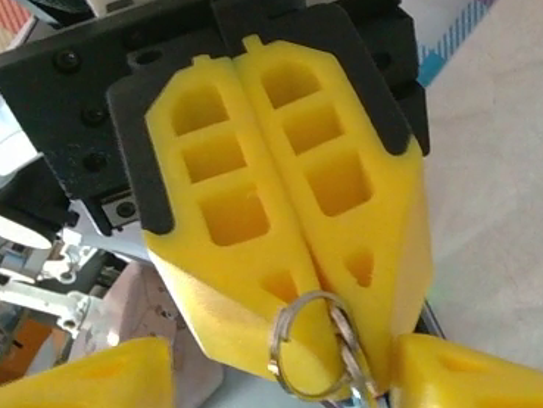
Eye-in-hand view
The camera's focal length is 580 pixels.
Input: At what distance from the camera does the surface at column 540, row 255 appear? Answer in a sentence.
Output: The estimated depth of the surface at column 540, row 255 from the camera is 19.2 inches.
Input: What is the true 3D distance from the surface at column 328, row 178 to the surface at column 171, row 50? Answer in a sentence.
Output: The straight-line distance between the surface at column 328, row 178 and the surface at column 171, row 50 is 1.9 inches.
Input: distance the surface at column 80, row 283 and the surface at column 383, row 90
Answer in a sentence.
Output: The surface at column 383, row 90 lies at a distance from the surface at column 80, row 283 of about 58.8 inches.
